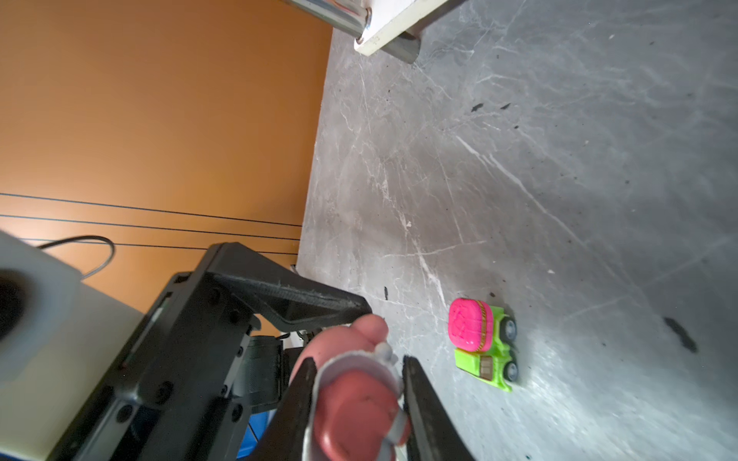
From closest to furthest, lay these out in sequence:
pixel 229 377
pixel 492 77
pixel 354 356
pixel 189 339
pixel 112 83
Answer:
1. pixel 354 356
2. pixel 189 339
3. pixel 229 377
4. pixel 492 77
5. pixel 112 83

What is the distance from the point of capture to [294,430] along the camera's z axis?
0.063 metres

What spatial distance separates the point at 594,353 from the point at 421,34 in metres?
0.304

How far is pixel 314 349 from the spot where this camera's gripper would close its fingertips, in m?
0.021

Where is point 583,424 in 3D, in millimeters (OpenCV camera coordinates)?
(115, 97, 133)

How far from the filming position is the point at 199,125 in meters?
0.542

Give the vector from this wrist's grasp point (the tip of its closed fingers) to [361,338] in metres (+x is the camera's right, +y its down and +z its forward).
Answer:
(0.001, -0.005, 0.015)

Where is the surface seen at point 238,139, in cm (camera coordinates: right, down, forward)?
(-27.1, -17.5, 57.7)

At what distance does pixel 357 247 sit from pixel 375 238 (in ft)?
0.159

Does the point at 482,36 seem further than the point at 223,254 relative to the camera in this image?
Yes

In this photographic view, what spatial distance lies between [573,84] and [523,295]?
0.400ft

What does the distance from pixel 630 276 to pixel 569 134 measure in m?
0.078

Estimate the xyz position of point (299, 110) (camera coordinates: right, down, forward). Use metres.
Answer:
(-0.145, -0.253, 0.619)

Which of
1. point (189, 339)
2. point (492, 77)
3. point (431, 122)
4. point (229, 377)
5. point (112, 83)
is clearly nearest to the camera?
point (189, 339)

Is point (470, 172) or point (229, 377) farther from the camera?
point (470, 172)

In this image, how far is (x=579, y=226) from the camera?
14.2 centimetres

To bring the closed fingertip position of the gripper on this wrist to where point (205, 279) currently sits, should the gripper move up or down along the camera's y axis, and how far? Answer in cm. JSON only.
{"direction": "up", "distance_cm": 2.4}

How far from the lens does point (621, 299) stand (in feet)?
0.409

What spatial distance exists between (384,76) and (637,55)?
26.8cm

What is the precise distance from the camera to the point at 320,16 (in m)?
0.246

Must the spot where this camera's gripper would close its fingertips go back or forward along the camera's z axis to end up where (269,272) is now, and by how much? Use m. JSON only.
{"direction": "forward", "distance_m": 0.032}

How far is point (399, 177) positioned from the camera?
0.296 meters

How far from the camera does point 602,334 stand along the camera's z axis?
129 millimetres

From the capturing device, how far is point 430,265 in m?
0.239

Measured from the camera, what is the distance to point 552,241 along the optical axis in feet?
0.503

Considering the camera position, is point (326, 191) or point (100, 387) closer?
point (100, 387)

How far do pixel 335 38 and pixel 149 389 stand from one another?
0.624 metres
